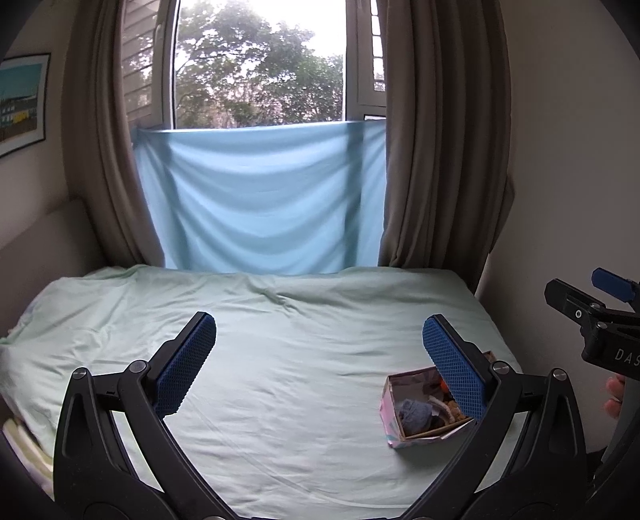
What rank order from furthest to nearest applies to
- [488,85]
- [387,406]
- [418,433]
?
[488,85]
[387,406]
[418,433]

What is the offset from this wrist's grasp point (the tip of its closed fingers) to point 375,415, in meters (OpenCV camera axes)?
(0.138, 0.388, 0.370)

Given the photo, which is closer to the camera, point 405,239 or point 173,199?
point 405,239

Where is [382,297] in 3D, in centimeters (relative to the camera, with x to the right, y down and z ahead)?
(22.7, 18.6, 87.0)

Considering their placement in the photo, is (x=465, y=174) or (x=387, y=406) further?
(x=465, y=174)

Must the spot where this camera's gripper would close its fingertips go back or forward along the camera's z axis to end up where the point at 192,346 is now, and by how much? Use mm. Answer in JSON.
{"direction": "back", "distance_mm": 42}

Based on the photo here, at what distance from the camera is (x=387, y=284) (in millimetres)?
900

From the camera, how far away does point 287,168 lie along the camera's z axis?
1047 mm

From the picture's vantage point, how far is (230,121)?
97.3cm

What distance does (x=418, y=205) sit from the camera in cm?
88.1

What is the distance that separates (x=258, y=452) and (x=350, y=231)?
1002 millimetres

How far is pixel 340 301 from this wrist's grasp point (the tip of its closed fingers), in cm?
75.5

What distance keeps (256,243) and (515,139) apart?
51.08 inches

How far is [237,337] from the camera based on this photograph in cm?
72.3

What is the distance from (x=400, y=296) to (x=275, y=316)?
0.459 metres

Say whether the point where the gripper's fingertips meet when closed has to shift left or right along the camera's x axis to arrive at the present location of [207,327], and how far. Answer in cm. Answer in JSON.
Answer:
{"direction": "left", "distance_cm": 5.3}

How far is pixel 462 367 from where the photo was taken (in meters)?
0.075

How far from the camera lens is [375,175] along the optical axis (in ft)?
3.508

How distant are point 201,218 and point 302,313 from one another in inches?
28.66

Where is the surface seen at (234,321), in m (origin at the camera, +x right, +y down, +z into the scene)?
(-0.296, 0.259, 0.785)

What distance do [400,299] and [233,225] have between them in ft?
2.748

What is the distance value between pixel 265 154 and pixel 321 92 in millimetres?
378

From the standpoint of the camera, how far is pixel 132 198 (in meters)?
0.903

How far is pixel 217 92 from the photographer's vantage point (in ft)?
2.981

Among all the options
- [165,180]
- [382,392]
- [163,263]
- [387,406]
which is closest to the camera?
[387,406]

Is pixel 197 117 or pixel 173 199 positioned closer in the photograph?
pixel 197 117

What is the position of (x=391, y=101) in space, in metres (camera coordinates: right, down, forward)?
(0.257, -0.523, 0.752)
